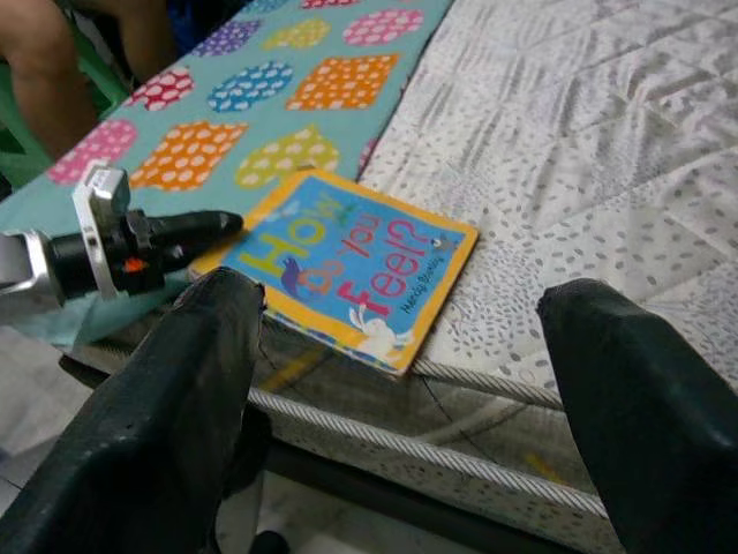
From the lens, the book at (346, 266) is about 386 millimetres away.
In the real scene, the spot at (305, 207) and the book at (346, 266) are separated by 83 millimetres, point to point.
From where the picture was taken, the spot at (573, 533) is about 359 millimetres away.
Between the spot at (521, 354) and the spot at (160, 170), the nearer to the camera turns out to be the spot at (521, 354).
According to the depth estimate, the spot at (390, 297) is 366 millimetres from the camera.
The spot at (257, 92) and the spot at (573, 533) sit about 647 millimetres from each other.
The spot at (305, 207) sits 433 millimetres from the camera.
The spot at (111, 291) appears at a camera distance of 332 millimetres.
